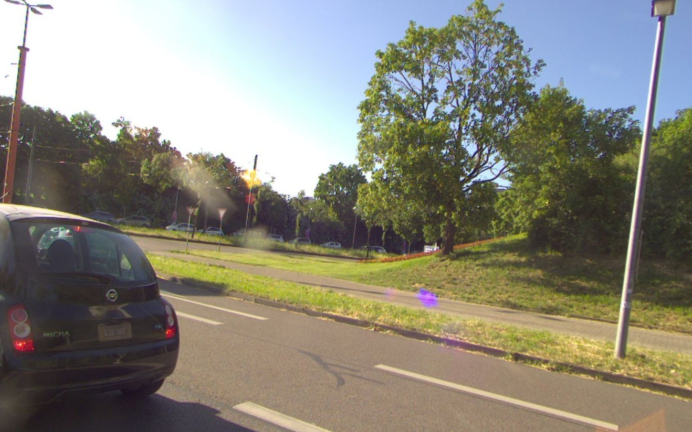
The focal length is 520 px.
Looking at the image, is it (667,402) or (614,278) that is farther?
(614,278)

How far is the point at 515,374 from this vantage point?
26.3 ft

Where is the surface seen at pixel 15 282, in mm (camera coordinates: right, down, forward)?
(-2190, 422, 3296)

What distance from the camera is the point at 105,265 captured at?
12.7 ft

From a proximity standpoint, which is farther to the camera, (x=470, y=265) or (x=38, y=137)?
(x=38, y=137)

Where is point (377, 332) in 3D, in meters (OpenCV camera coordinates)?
(0.63, 2.27, 10.37)

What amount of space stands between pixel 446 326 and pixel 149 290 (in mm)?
7864

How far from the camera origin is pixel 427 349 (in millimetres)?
9213

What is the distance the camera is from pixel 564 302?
1681 centimetres

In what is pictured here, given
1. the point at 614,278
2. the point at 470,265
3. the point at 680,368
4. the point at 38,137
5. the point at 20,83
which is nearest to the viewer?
the point at 680,368

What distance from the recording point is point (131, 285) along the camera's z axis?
13.0 feet

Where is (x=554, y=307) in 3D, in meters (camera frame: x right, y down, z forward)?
(6.47, 2.77, 16.35)

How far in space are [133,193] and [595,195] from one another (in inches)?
2586

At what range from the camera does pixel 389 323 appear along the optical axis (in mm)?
10768

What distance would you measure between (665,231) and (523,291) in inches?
228

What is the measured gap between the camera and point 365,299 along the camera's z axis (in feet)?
50.5

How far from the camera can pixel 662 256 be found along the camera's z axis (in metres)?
19.3

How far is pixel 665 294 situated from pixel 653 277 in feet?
4.22

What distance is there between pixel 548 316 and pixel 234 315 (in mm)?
9717

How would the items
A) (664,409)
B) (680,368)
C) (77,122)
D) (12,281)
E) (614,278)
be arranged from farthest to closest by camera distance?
1. (77,122)
2. (614,278)
3. (680,368)
4. (664,409)
5. (12,281)

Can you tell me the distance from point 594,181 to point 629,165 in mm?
1580

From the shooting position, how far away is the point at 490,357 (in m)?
9.34

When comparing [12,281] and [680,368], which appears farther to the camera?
[680,368]
